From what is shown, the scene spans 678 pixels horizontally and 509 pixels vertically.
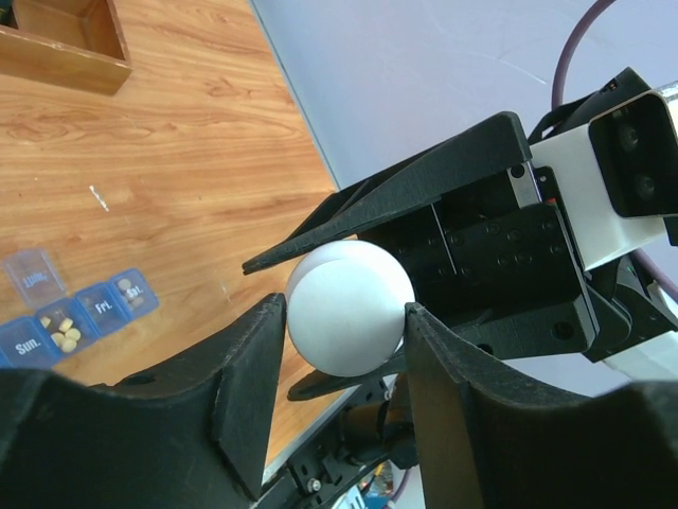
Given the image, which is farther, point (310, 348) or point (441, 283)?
point (441, 283)

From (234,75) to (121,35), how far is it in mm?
201

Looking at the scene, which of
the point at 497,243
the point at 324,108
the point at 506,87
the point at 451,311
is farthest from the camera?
the point at 324,108

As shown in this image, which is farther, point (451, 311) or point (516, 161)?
point (451, 311)

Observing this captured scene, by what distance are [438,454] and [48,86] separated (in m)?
0.448

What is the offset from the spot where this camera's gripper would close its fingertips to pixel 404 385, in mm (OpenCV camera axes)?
(62, 114, 283)

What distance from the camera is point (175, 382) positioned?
2.89 inches

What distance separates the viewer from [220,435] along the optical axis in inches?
3.01

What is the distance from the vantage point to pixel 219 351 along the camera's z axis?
0.094m

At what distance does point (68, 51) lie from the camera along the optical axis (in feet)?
1.130

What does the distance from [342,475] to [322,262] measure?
401 millimetres

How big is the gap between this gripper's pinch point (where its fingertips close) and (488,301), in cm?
7.8

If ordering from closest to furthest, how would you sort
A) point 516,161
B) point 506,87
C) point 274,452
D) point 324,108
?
1. point 516,161
2. point 274,452
3. point 506,87
4. point 324,108

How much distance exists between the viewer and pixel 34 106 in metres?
0.353

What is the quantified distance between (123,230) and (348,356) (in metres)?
0.319

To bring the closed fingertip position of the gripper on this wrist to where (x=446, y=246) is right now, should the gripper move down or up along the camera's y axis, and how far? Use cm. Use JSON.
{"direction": "up", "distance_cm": 2.4}

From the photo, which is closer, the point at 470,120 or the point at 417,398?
the point at 417,398

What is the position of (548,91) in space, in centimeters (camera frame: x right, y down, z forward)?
(28.3, -23.3, 57.3)

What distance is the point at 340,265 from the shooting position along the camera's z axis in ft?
0.438

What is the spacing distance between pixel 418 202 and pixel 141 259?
304 millimetres

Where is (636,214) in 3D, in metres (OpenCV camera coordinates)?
(0.109, -0.016, 0.154)

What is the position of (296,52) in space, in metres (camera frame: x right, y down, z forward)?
(-0.092, -0.382, 0.765)

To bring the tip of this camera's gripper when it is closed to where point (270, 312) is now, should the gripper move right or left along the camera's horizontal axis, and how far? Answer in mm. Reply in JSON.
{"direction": "left", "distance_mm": 22}

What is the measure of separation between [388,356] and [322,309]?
0.027 m

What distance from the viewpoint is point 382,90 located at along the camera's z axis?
69.7 centimetres

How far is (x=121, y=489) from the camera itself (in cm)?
5.0

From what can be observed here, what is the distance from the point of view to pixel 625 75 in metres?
0.209
